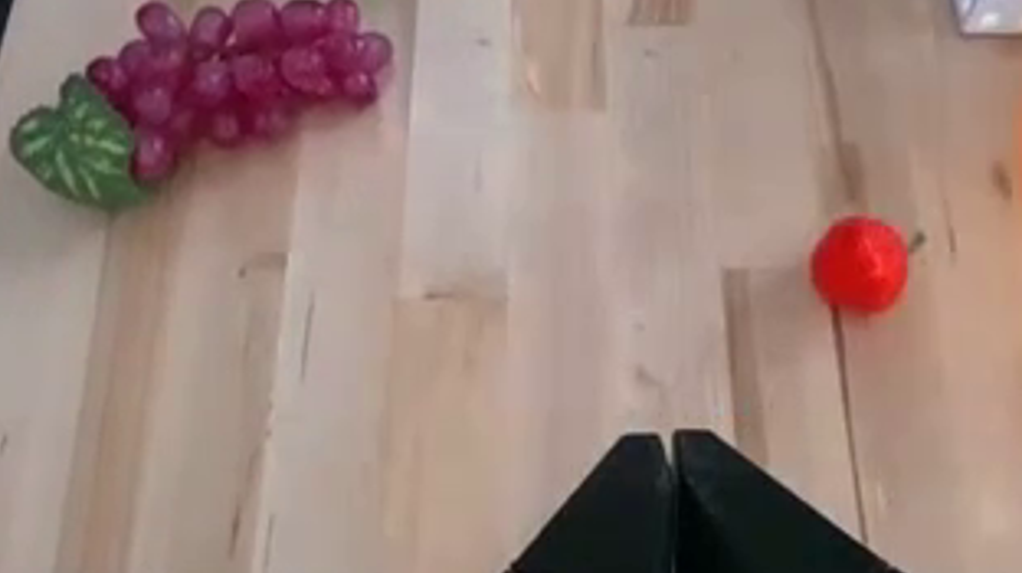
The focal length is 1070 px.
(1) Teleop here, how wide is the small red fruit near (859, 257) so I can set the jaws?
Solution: 35 millimeters
